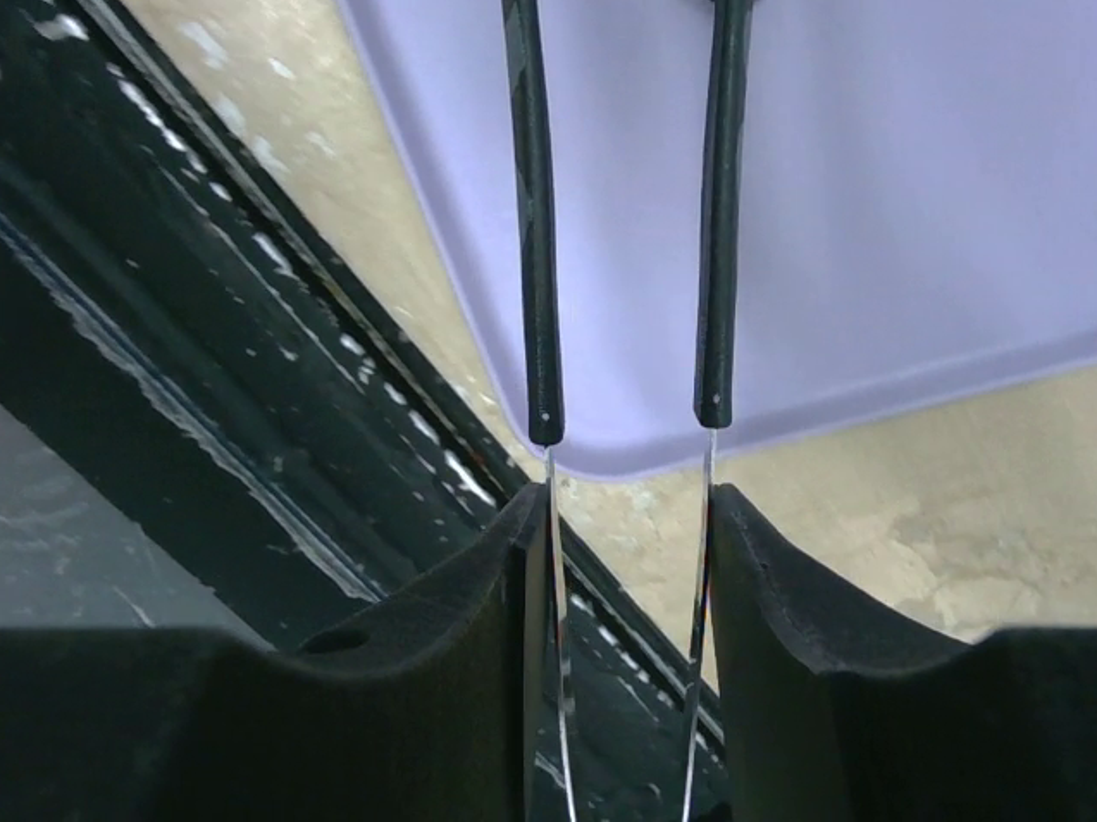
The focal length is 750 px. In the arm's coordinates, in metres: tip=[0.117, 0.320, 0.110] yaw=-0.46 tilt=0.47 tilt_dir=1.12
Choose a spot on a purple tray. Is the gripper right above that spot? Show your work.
Purple tray: pixel (982, 180)
Where the gripper would land: (634, 337)
Error right in the picture ≈ 0.102 m
Error up in the picture ≈ 0.049 m
Picture right, in the arm's axes = (cos(yaw), sin(yaw)) = (cos(-0.46), sin(-0.46)) = (0.896, -0.444)
Picture up, in the arm's axes = (-sin(yaw), cos(yaw)) = (0.444, 0.896)
Move = error right · picture right + error up · picture up = 0.102 · (0.896, -0.444) + 0.049 · (0.444, 0.896) = (0.113, -0.001) m
New position = tip + move = (0.117, 0.320) + (0.113, -0.001) = (0.230, 0.319) m
Length of the move = √(0.113² + (-0.001)²) = 0.113 m
Lined up (within 0.02 m)? 0.113 ≥ 0.02, so no
